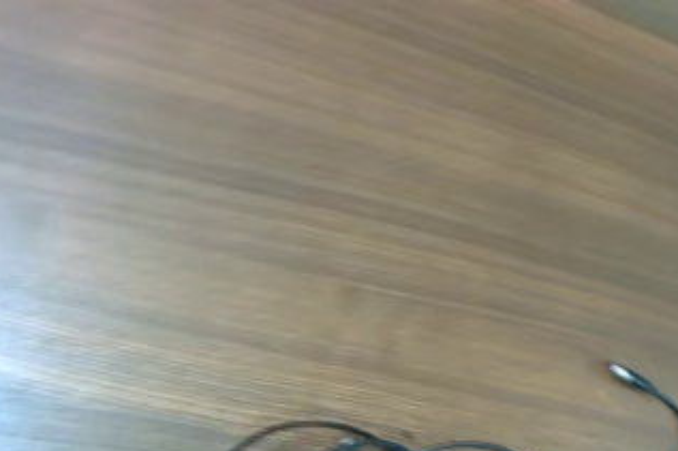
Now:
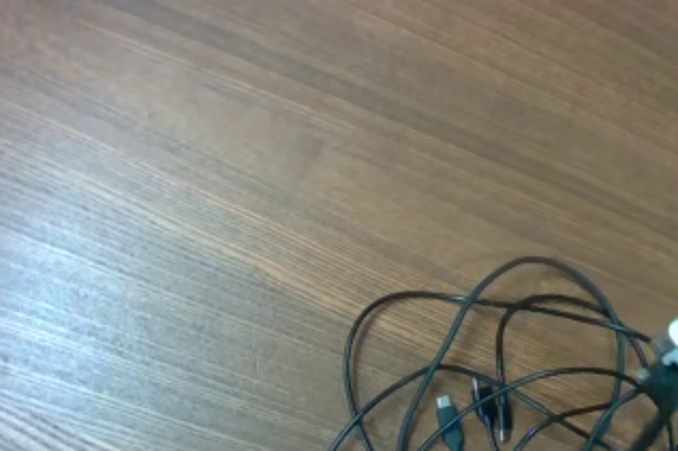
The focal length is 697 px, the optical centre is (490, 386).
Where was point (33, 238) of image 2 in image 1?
out of view
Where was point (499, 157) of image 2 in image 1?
[264, 188]
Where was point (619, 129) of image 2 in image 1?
[395, 136]
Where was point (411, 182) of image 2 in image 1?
[165, 234]
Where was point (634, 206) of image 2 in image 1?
[426, 216]
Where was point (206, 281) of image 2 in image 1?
out of view
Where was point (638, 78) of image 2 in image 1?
[406, 77]
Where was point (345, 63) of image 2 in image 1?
[57, 109]
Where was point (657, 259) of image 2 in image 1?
[462, 268]
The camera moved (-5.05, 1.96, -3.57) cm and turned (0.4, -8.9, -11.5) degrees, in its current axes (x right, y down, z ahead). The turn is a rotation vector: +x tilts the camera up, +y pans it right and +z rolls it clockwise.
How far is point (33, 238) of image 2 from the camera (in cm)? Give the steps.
In image 1: out of view, so can't triangulate
Depth ≈ 38.7 cm
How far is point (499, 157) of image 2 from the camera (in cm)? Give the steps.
In image 1: (264, 188)
Lens distortion: small
With the camera's turn undone = (264, 188) rotated by (-0.4, 8.9, 11.5) degrees = (420, 171)
Parallax in x = 420 - 499 = -79 px
Pixels from centre = 420 - 490 = -70 px
Depth = (focal length · move right - pixels from centre · move ahead) / parallax = (697 · (-5.05) - (-70) · (-3.57)) / (-79) = (-3519.85 - 249.9) / (-79) = -3769.75 / (-79) = 47.7 cm
